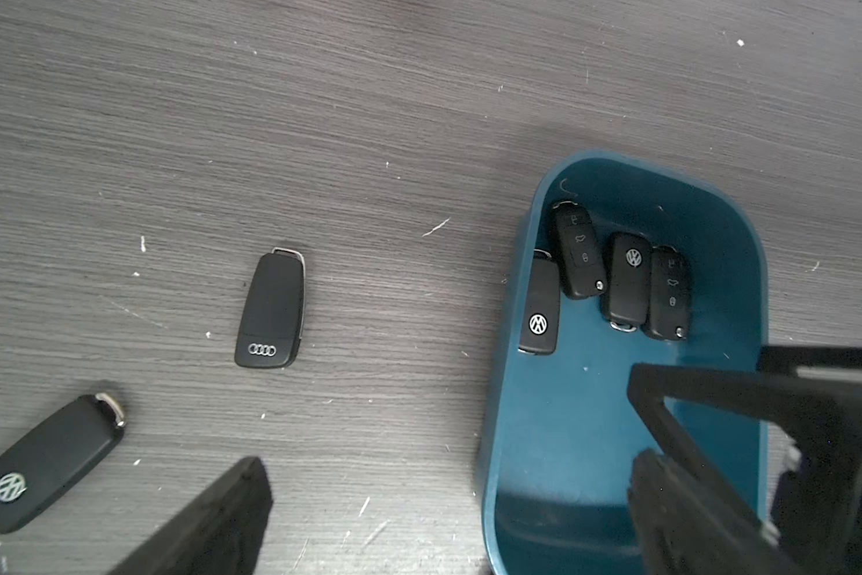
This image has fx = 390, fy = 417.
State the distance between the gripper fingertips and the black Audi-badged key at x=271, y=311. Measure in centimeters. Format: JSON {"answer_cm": 17.5}
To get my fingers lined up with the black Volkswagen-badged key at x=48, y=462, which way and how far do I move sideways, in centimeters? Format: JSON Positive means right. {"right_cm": -20.4}
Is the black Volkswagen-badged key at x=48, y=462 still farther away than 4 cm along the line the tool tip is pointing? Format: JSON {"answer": true}
